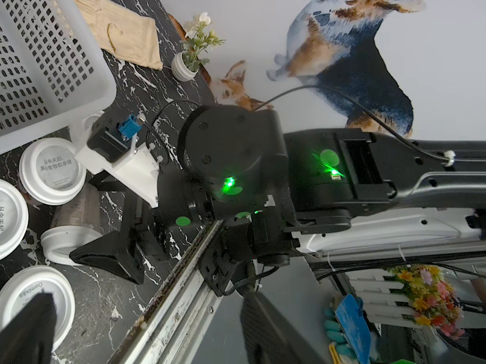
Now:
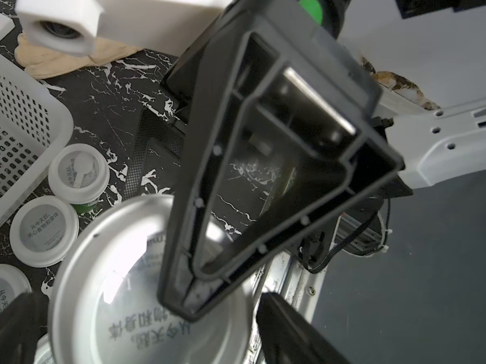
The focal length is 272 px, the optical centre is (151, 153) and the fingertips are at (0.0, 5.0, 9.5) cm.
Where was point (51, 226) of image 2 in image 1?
[62, 170]
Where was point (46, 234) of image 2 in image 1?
[55, 174]
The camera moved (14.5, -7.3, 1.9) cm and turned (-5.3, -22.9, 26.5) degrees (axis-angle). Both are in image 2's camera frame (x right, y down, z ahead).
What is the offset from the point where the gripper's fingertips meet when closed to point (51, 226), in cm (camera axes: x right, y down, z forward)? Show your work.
Match in image 1: (62, 170)
Lens distortion: small
Without the rotation = (62, 170) rotated by (5.3, 22.9, -26.5) degrees = (181, 157)
Disparity in x = 181 − 51 = 130 px
Pixels from centre = 181 − 151 = 30 px
Depth = (focal length × move right − pixels from centre × move ahead) / disparity = (272 × 14.5 − 30 × 1.9) / 130 = (3944 − 57) / 130 = 3887 / 130 = 29.9 cm
Right of the camera ≈ -10.8 cm
Down from the camera ≈ 7.6 cm
Offset = (right, down, depth) − fingertips = (-10.8, 7.6, 29.9) − (0.0, 5.0, 9.5) = (-10.8, 2.6, 20.4) cm
Would closing now pinch that exact spot? no
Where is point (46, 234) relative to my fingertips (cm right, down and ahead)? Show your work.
Match in image 1: (55, 174)
Lens distortion: small
Without the rotation = (55, 174) rotated by (5.3, 22.9, -26.5) degrees = (177, 163)
Disparity in x = 177 − 46 = 131 px
Pixels from centre = 177 − 151 = 26 px
Depth = (focal length × move right − pixels from centre × move ahead) / disparity = (272 × 14.5 − 26 × 1.9) / 131 = (3944 − 49.4) / 131 = 3894.6 / 131 = 29.7 cm
Right of the camera ≈ -11.4 cm
Down from the camera ≈ 8.3 cm
Offset = (right, down, depth) − fingertips = (-11.4, 8.3, 29.7) − (0.0, 5.0, 9.5) = (-11.4, 3.3, 20.2) cm
Would closing now pinch that exact spot? no
